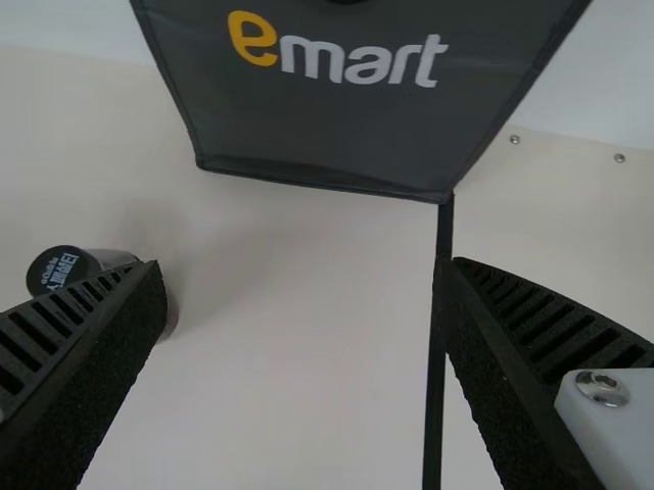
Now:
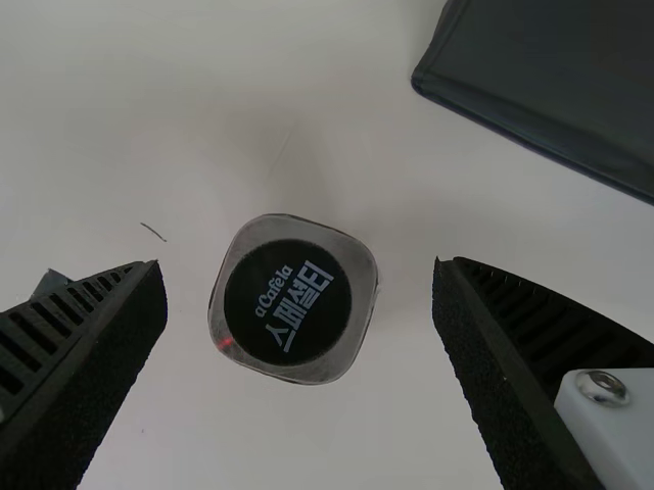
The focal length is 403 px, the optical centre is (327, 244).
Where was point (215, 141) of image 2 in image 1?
[72, 235]
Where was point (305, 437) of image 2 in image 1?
[169, 414]
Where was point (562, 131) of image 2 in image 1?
[289, 167]
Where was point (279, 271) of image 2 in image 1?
[51, 260]
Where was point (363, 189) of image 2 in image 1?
[179, 238]
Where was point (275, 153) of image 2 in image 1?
[115, 232]
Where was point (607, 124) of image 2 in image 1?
[299, 156]
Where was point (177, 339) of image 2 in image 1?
hidden
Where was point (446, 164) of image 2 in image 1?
[231, 208]
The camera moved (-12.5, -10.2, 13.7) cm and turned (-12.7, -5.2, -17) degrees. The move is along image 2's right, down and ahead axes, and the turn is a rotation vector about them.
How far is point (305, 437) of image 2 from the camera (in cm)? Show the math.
Same point in image 1: (169, 414)
Lens distortion: small
Without the rotation = (169, 414) rotated by (12.7, 5.2, 17) degrees = (190, 271)
Disparity in y = 271 - 437 = -166 px
Pixels from centre = 271 - 244 = 27 px
Depth = (focal length * move down - pixels from centre * move ahead) / disparity = (403 * (-10.2) - 27 * 13.7) / (-166) = (-4110.6 - 369.9) / (-166) = -4480.5 / (-166) = 27.0 cm
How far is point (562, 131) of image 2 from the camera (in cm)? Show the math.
Same point in image 1: (289, 167)
Lens distortion: small
Without the rotation = (289, 167) rotated by (12.7, 5.2, 17) degrees = (364, 67)
Disparity in x = 364 - 562 = -198 px
Pixels from centre = 364 - 327 = 37 px
Depth = (focal length * move right - pixels from centre * move ahead) / disparity = (403 * (-12.5) - 37 * 13.7) / (-198) = (-5037.5 - 506.9) / (-198) = -5544.4 / (-198) = 28.0 cm
